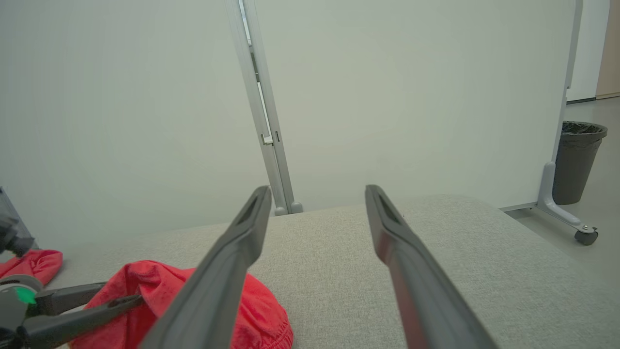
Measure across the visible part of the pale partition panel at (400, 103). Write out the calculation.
True size ≈ 87.8 cm
Endpoints: (276, 103), (561, 103)
Apparent size = 561 − 276 = 285 px
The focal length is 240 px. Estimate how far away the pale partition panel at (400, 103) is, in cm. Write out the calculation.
Distance = focal length × true size / apparent size = 240 × 87.8 / 285 = 73.9 cm
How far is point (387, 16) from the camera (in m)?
0.639
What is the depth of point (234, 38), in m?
0.645
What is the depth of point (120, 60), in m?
0.649
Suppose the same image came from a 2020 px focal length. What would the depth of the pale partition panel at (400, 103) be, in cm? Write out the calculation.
Distance = focal length × true size / apparent size = 2020 × 87.8 / 285 = 622.3 cm
